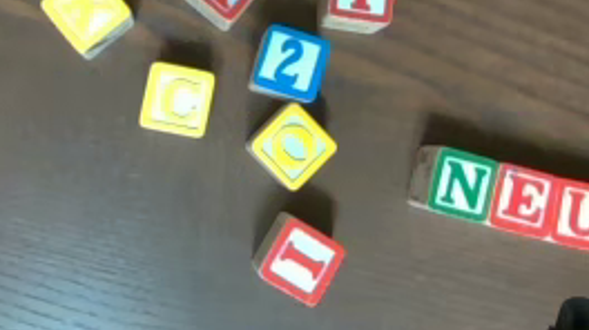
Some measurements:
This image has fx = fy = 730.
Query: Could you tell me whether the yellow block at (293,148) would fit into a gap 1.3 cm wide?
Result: No.
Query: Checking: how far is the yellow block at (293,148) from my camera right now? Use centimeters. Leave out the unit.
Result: 32.9
